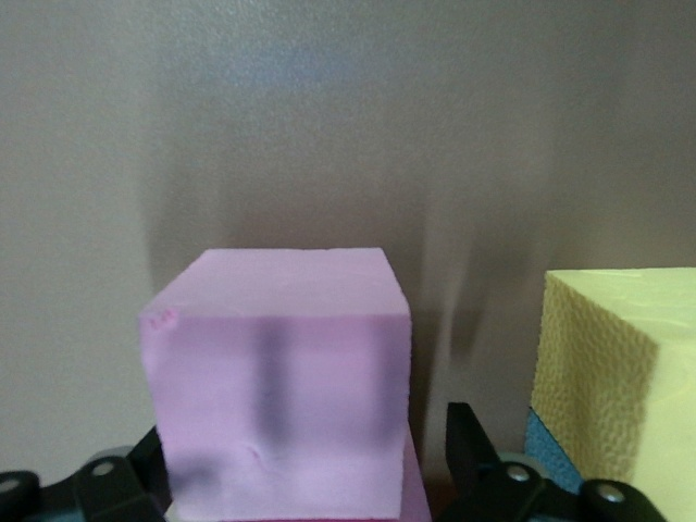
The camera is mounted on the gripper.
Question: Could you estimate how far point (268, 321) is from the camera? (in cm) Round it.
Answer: 9 cm

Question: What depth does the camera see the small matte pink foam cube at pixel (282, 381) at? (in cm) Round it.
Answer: 10 cm

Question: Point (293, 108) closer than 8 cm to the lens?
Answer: no

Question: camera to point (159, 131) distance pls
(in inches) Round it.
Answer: 5 in

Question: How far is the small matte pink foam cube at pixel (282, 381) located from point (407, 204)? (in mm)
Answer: 78 mm

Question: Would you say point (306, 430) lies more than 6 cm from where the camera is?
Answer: yes

